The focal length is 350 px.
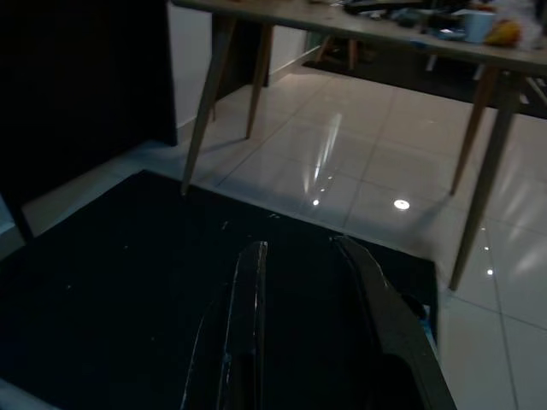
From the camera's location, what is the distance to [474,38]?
891mm

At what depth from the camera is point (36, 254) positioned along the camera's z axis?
1061 millimetres

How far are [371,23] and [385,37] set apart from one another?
0.177m

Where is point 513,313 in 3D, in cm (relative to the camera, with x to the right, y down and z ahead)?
(73.4, 34.8, 106.6)

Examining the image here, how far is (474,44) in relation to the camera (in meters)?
0.878

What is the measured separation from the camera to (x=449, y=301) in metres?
1.077

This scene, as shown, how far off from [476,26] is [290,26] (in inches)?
18.64

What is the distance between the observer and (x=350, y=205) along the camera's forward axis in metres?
1.439

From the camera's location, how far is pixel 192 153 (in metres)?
1.299

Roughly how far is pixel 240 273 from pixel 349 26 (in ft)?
3.170

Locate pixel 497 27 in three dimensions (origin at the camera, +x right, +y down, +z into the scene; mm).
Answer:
(564, -437, 877)

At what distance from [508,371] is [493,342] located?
0.277 feet

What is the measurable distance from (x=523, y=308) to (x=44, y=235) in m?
1.548

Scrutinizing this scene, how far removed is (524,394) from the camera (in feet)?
2.838

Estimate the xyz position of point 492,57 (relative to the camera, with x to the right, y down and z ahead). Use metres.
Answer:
(0.502, -0.329, 0.797)

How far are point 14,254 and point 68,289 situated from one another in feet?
0.790

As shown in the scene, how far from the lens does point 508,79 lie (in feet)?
2.867

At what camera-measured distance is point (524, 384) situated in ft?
2.908
